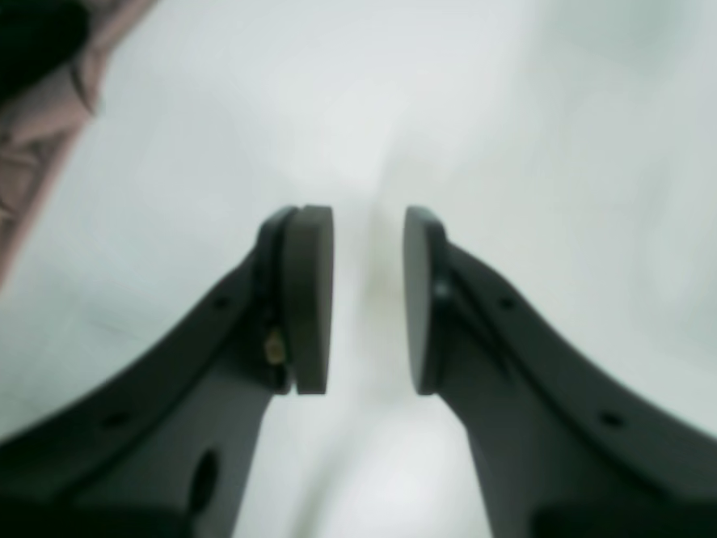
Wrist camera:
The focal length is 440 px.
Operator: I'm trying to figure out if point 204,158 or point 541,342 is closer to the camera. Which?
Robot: point 541,342
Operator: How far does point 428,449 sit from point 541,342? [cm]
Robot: 10.8
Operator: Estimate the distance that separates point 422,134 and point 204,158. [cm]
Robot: 10.0
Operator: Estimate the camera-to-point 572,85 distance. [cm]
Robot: 16.1
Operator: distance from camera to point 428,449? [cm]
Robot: 16.3
